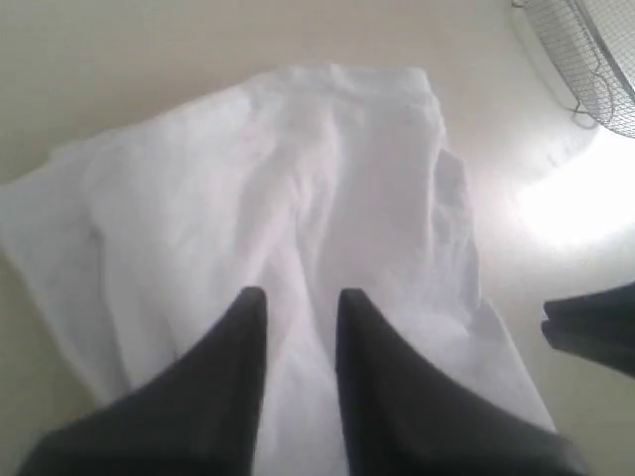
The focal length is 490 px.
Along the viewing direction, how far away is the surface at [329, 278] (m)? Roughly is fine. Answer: 0.26 m
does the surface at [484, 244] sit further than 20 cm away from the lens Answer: yes
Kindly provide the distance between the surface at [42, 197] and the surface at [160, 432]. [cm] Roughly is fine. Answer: 14 cm
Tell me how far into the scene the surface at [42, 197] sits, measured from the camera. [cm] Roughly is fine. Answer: 18 cm
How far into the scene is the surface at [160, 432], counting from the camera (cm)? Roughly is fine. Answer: 6 cm
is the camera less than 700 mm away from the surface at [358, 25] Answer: yes
